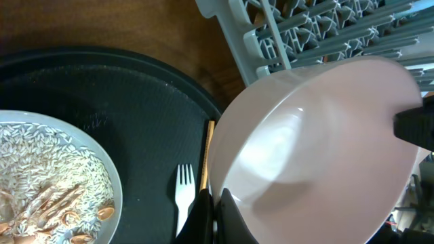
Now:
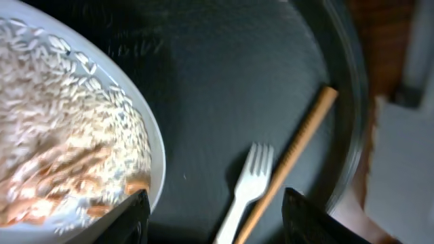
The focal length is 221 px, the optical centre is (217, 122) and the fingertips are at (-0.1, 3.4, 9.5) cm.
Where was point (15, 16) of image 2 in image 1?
[27, 121]
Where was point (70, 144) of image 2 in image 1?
[59, 186]
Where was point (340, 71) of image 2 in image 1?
[211, 111]
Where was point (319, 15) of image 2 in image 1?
[186, 88]
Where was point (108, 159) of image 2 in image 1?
[83, 194]
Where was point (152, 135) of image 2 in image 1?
[111, 172]
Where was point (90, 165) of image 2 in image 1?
[72, 199]
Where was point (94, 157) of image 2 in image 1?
[74, 193]
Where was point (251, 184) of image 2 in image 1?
[184, 192]
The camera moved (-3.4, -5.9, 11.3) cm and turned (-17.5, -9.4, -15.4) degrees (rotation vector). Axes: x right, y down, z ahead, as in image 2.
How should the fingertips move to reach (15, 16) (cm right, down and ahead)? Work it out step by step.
In image 1: (27, 121)
Lens distortion: small
Without the rotation = (27, 121) rotated by (17.5, 9.4, 15.4) degrees = (86, 11)
Disparity in x = 86 - 15 = 71 px
Pixels from centre = 86 - 217 = -131 px
Depth = (focal length * move right - pixels from centre * move ahead) / disparity = (221 * (-3.4) - (-131) * 11.3) / 71 = (-751.4 - (-1480.3)) / 71 = 728.9 / 71 = 10.3 cm
Right of the camera = (x - centre x) * depth / focal length = (15 - 217) * 10.3 / 221 = -9.4 cm
Down from the camera = (y - centre y) * depth / focal length = (16 - 122) * 10.3 / 221 = -4.9 cm
From the fingertips = (right, down, depth) - fingertips = (-9.4, -4.9, 10.3) - (-0.1, 3.4, 9.5) = (-9.3, -8.3, 0.8) cm
Between the fingers? no
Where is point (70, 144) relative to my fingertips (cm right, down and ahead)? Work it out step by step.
In image 1: (59, 186)
Lens distortion: small
Without the rotation = (59, 186) rotated by (17.5, 9.4, 15.4) degrees = (108, 80)
Disparity in y = 80 - 144 = -64 px
Pixels from centre = 80 - 122 = -42 px
Depth = (focal length * move down - pixels from centre * move ahead) / disparity = (221 * (-5.9) - (-42) * 11.3) / (-64) = (-1303.9 - (-474.6)) / (-64) = -829.3 / (-64) = 13.0 cm
Right of the camera = (x - centre x) * depth / focal length = (70 - 217) * 13.0 / 221 = -8.6 cm
Down from the camera = (y - centre y) * depth / focal length = (144 - 122) * 13.0 / 221 = 1.3 cm
From the fingertips = (right, down, depth) - fingertips = (-8.6, 1.3, 13.0) - (-0.1, 3.4, 9.5) = (-8.5, -2.1, 3.5) cm
Between the fingers? no
